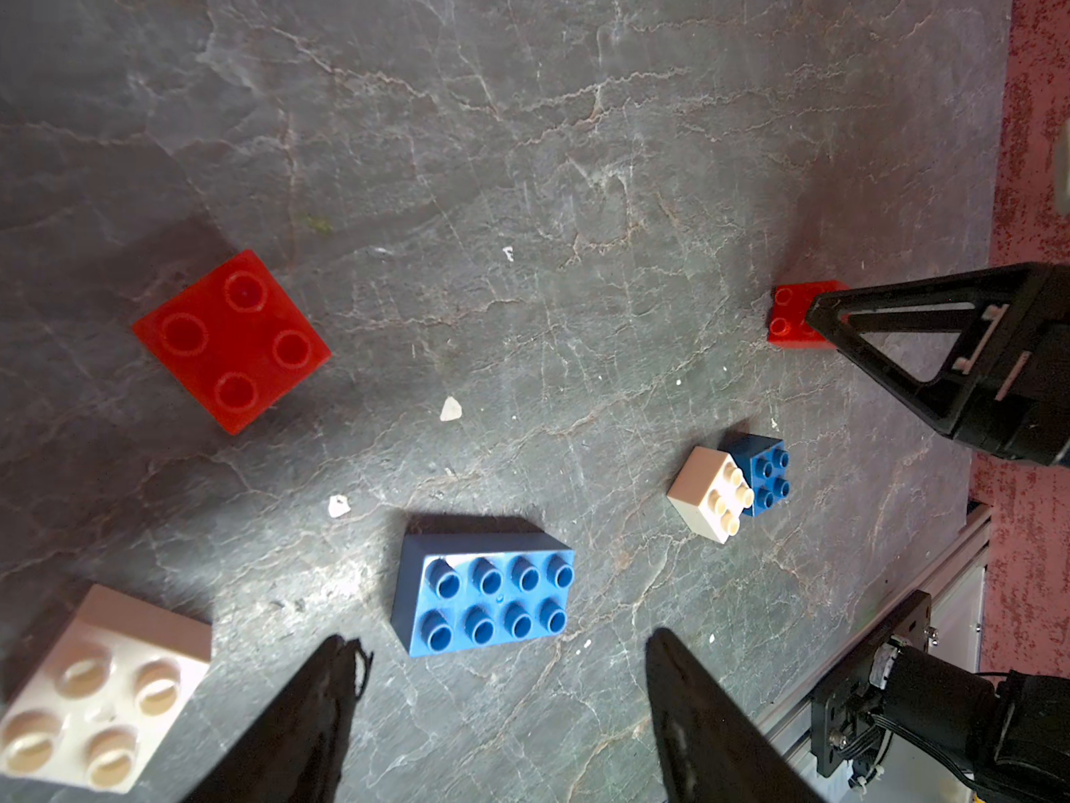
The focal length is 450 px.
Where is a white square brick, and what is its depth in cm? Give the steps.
Position in the image: (91, 715)
Opposite edges: (41, 663), (160, 742)
Apparent span = √((160 − 41)² + (742 − 663)²) = 143 px
Real span ≈ 3.2 cm
Distance = focal length × real span / apparent span = 450 × 3.2 / 143 = 10.1 cm
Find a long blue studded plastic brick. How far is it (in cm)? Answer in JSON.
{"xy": [483, 589], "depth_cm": 15.4}
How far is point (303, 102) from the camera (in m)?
0.131
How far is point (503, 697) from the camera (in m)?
0.190
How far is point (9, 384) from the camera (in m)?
0.105
